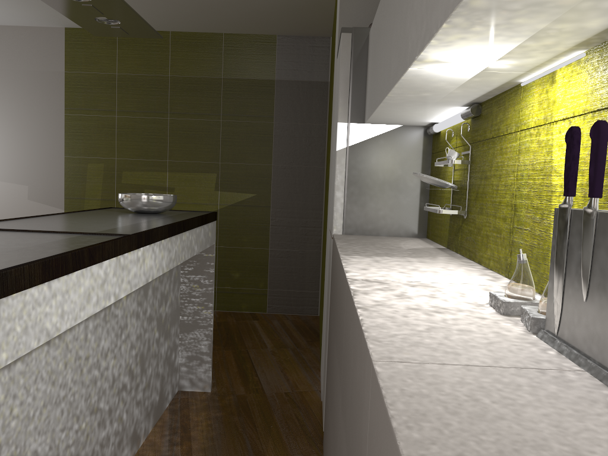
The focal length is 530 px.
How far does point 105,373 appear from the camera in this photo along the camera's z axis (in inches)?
83.5

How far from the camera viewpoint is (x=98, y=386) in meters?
2.06

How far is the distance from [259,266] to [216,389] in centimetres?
205

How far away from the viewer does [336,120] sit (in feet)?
9.01

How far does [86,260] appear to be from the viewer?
1.41m

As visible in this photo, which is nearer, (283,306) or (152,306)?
(152,306)

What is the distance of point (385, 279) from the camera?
1.39 m

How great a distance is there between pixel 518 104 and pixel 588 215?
0.80 meters

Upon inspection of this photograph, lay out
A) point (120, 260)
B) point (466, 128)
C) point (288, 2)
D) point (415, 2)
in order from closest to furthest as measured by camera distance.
point (415, 2) < point (120, 260) < point (466, 128) < point (288, 2)

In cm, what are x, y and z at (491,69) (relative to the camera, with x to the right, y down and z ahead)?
(46, -39, 130)

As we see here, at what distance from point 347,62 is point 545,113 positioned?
1.41 metres

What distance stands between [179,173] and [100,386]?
11.2 ft

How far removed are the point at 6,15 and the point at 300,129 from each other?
2903mm

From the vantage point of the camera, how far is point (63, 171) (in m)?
5.27

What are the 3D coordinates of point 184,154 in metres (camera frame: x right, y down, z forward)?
(-1.19, -0.73, 5.23)

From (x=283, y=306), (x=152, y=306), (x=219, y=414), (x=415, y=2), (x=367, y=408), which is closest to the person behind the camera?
(x=367, y=408)

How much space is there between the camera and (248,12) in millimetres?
4457

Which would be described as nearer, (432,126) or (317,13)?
(432,126)

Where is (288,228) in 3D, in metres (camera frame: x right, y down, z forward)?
(-0.16, 0.00, 5.26)

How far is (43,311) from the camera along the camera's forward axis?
120cm

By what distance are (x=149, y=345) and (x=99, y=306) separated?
4.04ft

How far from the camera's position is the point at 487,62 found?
4.07 feet

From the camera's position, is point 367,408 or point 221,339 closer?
point 367,408
